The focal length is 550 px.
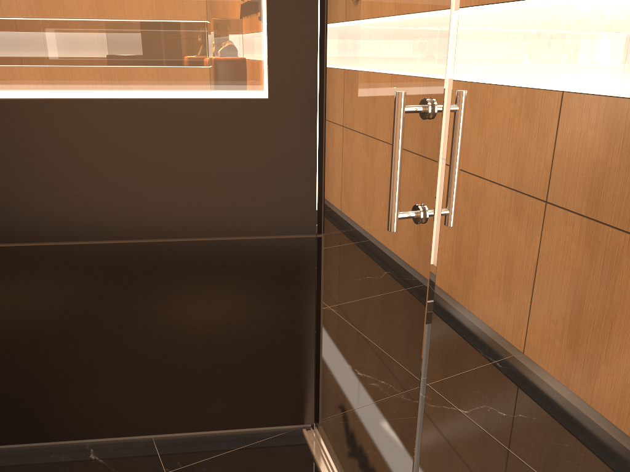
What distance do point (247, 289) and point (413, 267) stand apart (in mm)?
974

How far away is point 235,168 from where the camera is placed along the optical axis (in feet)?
6.54

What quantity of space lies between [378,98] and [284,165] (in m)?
0.64

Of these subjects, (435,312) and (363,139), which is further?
(435,312)

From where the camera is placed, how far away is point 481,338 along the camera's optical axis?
3.23 m

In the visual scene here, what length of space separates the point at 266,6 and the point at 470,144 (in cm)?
173

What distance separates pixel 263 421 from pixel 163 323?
63cm

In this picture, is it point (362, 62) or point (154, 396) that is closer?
point (362, 62)

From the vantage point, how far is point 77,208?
198 centimetres

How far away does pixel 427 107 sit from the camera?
119cm

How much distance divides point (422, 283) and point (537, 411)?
1.68 metres

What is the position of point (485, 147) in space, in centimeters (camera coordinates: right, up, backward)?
(95, 50, -305)

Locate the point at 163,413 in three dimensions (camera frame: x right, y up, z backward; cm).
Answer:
(-64, -75, -229)

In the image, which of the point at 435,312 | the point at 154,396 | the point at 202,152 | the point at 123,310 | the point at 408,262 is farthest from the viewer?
the point at 435,312

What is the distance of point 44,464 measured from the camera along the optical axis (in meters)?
2.23

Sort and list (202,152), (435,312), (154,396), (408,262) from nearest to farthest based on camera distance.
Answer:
(408,262) < (202,152) < (154,396) < (435,312)

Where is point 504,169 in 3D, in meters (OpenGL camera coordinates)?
(1.01, 0.36, -2.90)

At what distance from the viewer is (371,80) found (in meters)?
1.48

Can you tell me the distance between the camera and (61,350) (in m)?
2.15

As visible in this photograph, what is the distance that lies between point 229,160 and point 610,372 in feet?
6.00

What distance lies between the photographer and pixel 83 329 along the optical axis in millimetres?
2130

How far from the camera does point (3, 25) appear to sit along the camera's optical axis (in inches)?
69.4

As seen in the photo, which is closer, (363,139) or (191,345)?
(363,139)
